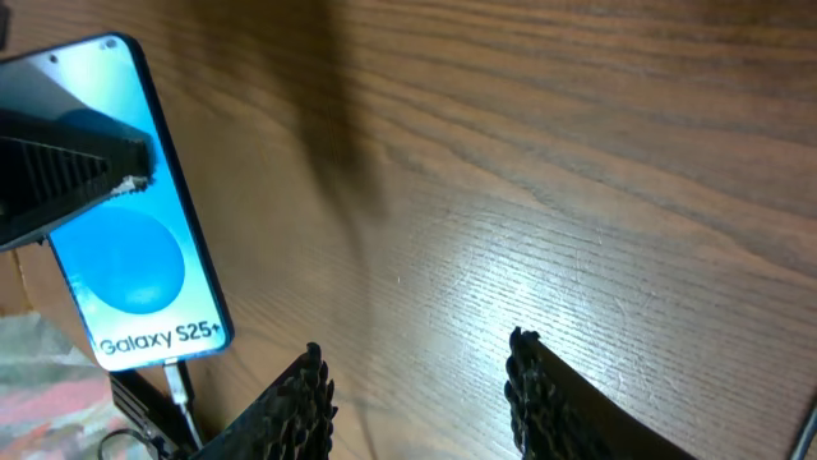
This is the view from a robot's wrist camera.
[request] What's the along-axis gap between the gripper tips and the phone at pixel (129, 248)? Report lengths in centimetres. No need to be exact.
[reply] 11 centimetres
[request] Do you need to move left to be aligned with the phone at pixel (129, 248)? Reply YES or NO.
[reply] YES
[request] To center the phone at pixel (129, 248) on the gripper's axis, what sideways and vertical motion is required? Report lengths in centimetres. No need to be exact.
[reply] left: 13 centimetres / down: 2 centimetres
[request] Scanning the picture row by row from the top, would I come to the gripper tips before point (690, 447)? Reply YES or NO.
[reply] YES
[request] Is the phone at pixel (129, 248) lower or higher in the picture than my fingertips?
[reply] higher
